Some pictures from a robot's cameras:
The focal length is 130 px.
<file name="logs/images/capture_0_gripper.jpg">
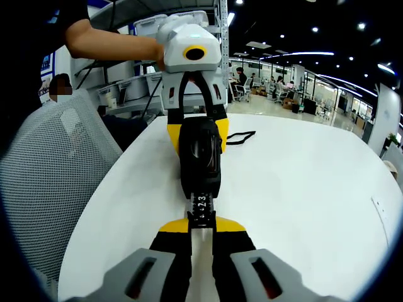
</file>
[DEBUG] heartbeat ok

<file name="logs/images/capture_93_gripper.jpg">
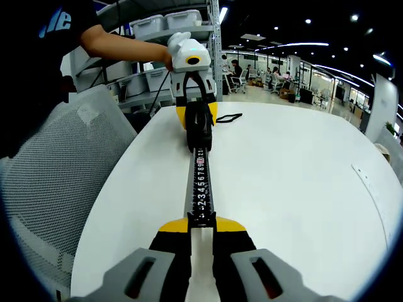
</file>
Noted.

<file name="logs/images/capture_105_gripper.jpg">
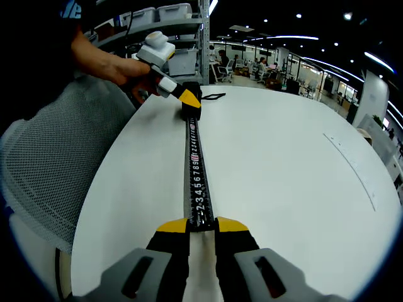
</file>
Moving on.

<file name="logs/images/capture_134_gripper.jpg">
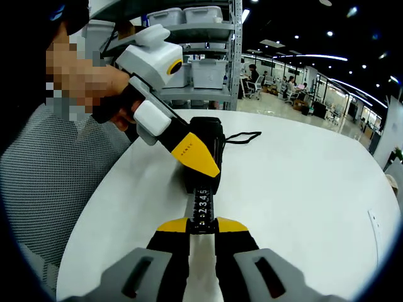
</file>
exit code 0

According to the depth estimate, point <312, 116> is 323 cm from the camera.
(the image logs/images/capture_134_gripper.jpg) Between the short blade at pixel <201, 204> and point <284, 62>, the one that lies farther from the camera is point <284, 62>.
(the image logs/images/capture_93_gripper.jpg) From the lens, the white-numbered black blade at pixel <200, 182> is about 16 cm away.
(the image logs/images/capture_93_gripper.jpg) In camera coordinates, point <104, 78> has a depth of 121 cm.
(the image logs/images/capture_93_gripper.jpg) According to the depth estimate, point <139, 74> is 104 cm from the camera.
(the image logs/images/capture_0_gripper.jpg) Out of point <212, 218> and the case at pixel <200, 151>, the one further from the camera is the case at pixel <200, 151>.
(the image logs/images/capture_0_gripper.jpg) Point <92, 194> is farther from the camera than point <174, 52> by 6 cm.
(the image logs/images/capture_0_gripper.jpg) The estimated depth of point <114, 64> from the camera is 105 cm.
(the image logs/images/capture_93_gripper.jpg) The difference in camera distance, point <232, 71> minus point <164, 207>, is 340 cm.
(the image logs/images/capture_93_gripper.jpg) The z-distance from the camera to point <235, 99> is 339 cm.
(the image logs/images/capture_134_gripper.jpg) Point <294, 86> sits 363 cm from the camera.
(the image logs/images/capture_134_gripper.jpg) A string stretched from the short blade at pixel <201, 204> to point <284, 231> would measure 11 cm.
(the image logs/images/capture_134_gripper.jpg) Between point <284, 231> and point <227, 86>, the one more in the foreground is point <284, 231>.
